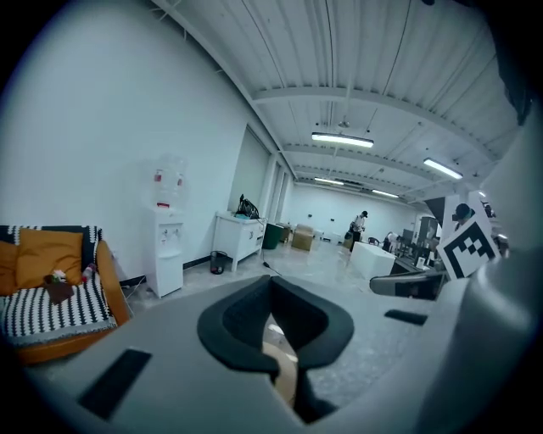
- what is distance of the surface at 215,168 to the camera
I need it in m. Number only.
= 1.70
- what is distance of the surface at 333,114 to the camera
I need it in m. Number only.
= 1.89
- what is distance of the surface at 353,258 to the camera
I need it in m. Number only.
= 3.23
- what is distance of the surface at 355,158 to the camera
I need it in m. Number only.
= 2.93
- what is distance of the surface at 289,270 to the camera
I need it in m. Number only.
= 2.24
